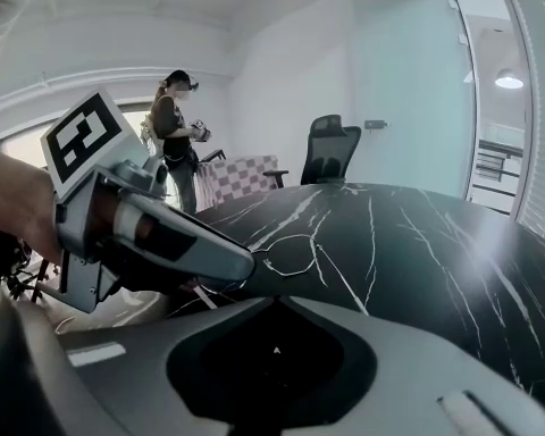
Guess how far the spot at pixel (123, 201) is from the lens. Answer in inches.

Its depth is about 3.8 inches.

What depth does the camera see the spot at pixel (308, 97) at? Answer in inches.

The depth is 64.7 inches.

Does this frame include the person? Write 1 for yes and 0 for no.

1

